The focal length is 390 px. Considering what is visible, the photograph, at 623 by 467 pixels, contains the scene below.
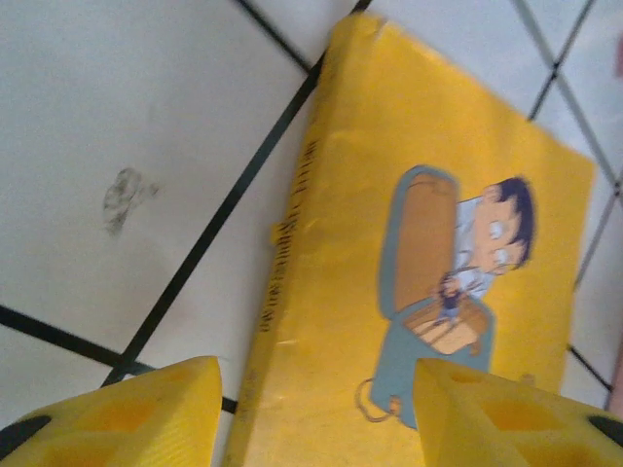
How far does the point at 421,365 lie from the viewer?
88 mm

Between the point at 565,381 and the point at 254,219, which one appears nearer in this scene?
the point at 254,219

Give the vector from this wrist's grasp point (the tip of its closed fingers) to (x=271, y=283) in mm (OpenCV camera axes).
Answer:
(-13, -19, 27)

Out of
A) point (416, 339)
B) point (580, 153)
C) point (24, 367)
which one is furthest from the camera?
point (580, 153)

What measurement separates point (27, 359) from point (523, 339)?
0.191m

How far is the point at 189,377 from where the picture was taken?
7.8 cm

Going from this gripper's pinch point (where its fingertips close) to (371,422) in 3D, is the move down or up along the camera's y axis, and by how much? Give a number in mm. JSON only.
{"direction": "down", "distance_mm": 32}

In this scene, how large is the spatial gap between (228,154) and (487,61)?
123 mm

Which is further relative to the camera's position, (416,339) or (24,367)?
(416,339)

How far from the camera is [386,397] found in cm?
13.8

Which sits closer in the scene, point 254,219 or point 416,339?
point 254,219

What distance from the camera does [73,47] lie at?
0.293 feet

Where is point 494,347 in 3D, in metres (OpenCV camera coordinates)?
(0.081, 0.049, 0.169)

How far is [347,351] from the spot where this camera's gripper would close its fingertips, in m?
0.035

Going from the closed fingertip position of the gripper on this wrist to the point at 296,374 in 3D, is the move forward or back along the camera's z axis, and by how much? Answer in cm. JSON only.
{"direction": "forward", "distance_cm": 2.4}

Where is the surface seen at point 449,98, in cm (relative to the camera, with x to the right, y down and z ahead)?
(5.2, -5.1, 14.2)

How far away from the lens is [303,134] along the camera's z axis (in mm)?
122

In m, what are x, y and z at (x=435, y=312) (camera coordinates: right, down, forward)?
(0.048, 0.030, 0.147)

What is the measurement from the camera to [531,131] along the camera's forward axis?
0.558 ft

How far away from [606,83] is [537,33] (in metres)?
0.072

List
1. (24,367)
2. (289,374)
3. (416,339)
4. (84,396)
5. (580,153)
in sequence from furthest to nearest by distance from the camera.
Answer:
(580,153)
(416,339)
(289,374)
(24,367)
(84,396)

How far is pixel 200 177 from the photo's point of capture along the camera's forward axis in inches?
4.23

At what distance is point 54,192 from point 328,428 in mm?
106

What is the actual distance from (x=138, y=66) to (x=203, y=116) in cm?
2.0

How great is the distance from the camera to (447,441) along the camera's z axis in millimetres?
73

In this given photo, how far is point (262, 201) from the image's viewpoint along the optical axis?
0.118 meters

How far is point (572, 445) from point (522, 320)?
133 millimetres
